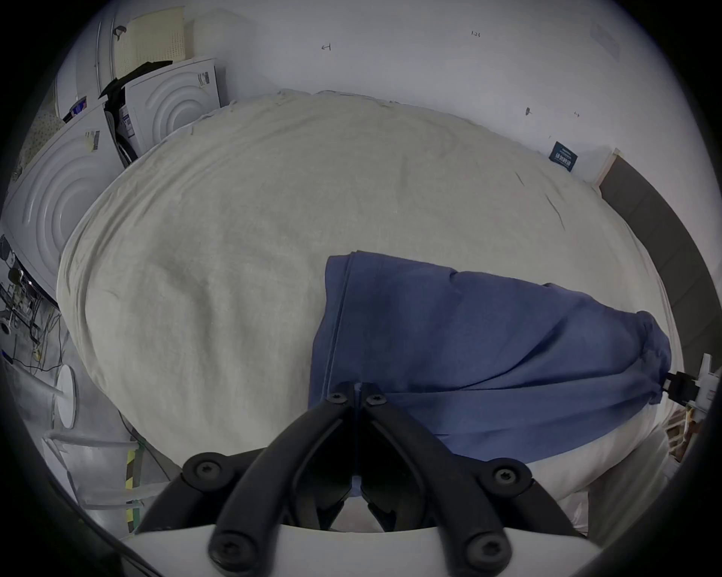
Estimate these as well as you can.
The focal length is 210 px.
### What's the camera's distance to the surface at <462, 302>?
Roughly 14.4 centimetres.

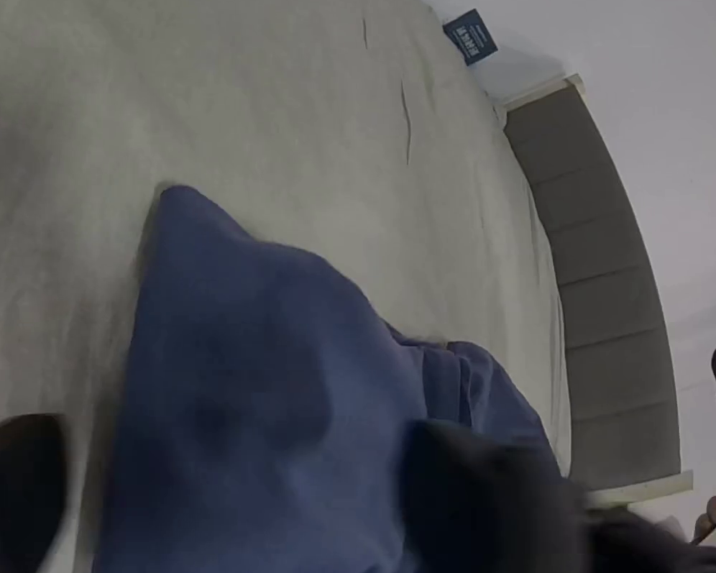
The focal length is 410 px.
### What's the camera's distance to the surface at <306, 151>?
Roughly 21.9 centimetres.

